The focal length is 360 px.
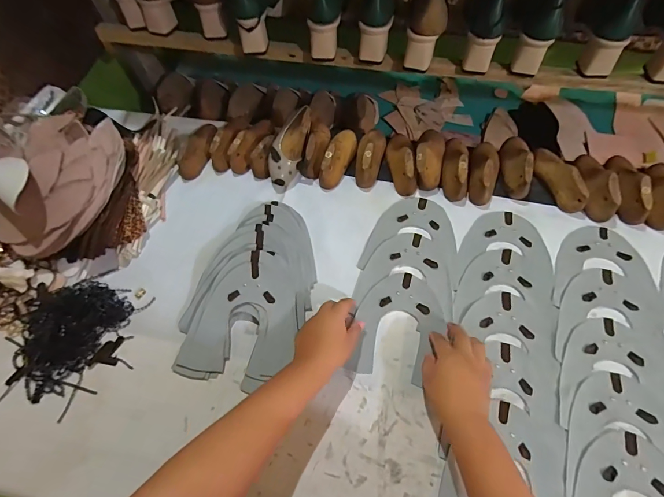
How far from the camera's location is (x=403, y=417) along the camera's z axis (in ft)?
1.56

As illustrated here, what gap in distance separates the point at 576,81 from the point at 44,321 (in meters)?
0.95

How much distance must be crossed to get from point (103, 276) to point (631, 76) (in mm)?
961

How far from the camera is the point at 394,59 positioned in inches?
26.90

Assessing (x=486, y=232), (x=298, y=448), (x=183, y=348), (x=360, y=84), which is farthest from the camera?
(x=360, y=84)

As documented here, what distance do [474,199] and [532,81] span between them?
0.24m

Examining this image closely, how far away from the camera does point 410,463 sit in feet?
1.48

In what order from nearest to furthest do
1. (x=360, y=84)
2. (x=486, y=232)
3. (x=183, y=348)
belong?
(x=183, y=348) → (x=486, y=232) → (x=360, y=84)

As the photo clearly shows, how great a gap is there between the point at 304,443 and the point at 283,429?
0.383ft

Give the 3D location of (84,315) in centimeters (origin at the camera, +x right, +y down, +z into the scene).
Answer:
(-37.6, 10.1, 54.3)

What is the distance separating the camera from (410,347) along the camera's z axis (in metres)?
0.52

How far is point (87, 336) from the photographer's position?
540 mm

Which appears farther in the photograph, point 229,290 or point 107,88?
point 107,88

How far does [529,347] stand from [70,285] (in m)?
0.73

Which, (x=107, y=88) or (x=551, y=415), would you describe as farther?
(x=107, y=88)

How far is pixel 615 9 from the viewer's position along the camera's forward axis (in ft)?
1.83

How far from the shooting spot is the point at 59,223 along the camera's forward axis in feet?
1.84

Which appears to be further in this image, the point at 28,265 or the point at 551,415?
the point at 28,265

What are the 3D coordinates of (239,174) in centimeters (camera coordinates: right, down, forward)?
(-18.0, -14.5, 69.6)

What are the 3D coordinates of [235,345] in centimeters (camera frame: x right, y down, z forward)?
(-14.3, 14.5, 53.1)

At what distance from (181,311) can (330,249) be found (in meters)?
0.26

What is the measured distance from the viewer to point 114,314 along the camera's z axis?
560mm

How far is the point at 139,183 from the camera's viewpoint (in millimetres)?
647
